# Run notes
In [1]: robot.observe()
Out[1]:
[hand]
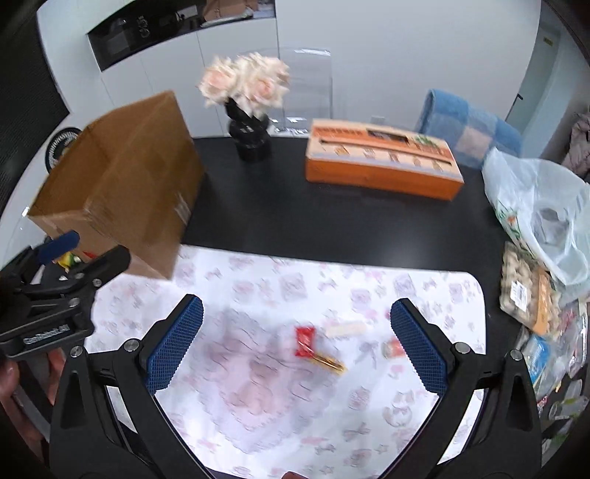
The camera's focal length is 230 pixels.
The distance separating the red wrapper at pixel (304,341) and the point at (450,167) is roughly 44 centimetres.
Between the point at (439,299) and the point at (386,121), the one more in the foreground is the point at (439,299).
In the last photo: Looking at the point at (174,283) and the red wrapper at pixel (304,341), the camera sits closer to the red wrapper at pixel (304,341).
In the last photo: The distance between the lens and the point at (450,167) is 39 centimetres.
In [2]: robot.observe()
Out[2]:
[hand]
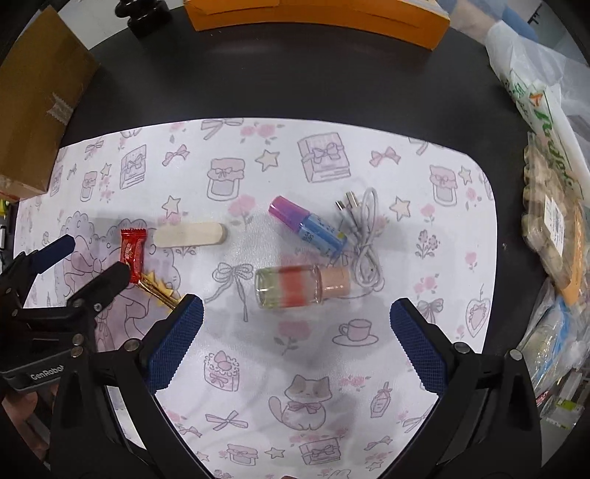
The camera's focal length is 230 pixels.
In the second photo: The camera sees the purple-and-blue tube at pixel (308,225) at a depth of 15 centimetres.
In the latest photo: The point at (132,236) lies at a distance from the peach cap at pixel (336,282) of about 17 centimetres.
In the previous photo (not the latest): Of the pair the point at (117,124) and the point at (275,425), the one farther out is the point at (117,124).
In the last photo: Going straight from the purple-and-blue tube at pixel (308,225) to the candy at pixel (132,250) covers 15 centimetres.
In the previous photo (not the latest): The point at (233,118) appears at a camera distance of 42 centimetres.
